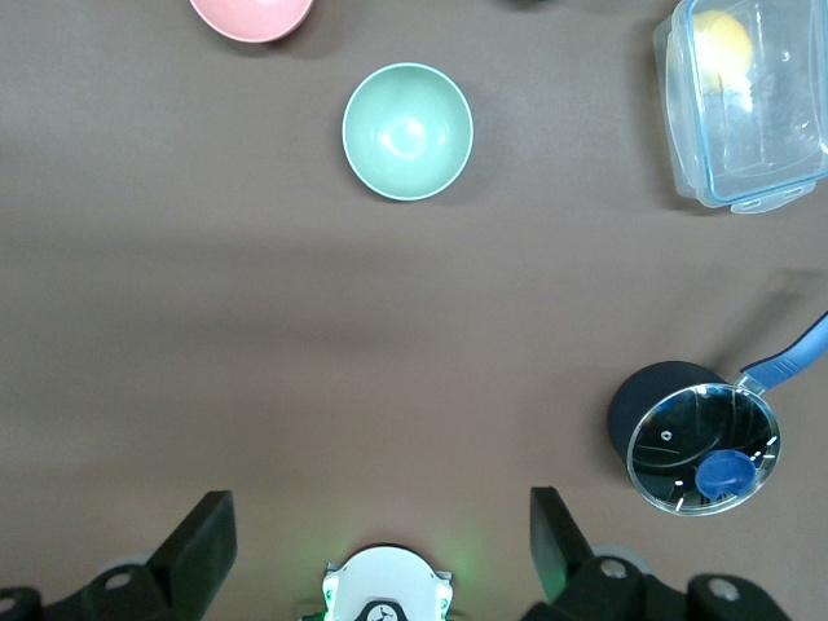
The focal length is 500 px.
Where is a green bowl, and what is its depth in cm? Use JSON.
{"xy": [406, 123], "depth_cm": 55.2}
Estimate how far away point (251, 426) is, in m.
0.657
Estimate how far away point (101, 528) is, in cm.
70.4
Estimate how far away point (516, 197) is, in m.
0.577
